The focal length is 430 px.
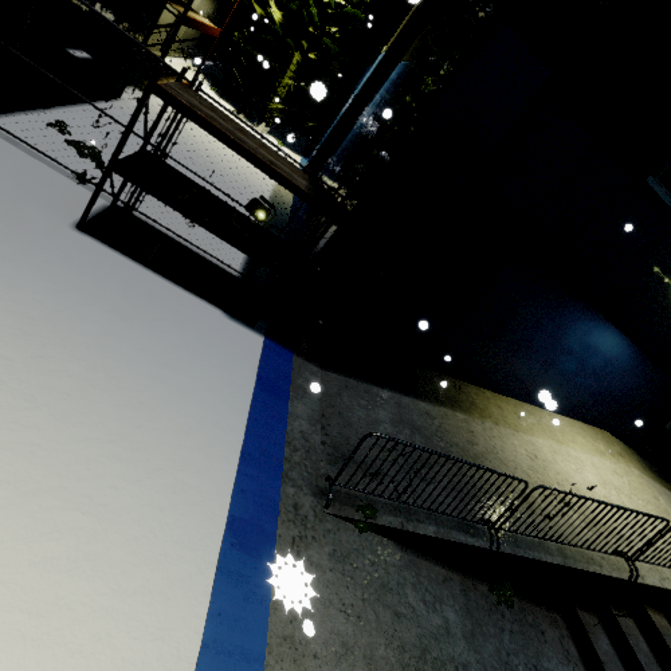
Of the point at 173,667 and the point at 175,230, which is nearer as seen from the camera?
the point at 173,667

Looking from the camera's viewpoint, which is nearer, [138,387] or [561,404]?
[138,387]

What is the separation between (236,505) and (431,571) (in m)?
2.47

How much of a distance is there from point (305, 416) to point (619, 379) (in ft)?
22.0

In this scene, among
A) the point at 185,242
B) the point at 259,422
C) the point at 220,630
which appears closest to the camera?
the point at 220,630

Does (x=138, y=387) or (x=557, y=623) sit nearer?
(x=138, y=387)

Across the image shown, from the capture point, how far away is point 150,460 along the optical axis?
3.87 metres

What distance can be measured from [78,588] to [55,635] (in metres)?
0.26

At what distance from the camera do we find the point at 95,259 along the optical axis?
533cm

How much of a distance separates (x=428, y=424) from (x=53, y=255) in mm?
5403

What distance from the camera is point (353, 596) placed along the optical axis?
413 cm

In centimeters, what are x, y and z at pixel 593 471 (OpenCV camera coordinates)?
(461, 241, 754)

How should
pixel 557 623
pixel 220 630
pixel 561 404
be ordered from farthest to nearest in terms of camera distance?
pixel 561 404 > pixel 557 623 > pixel 220 630

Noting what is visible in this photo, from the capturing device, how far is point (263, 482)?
4.44 m

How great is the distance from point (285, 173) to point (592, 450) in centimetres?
758

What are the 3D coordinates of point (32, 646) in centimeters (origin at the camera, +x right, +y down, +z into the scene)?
(-168, 173, 264)

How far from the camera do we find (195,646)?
10.2 feet

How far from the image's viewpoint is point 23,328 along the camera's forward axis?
405 centimetres

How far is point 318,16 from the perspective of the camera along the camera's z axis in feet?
54.5

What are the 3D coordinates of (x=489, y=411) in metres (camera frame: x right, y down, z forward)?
(2.81, 1.36, 7.76)

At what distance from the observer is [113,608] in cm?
298

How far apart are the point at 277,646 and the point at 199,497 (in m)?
1.29

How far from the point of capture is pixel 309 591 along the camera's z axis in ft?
4.19
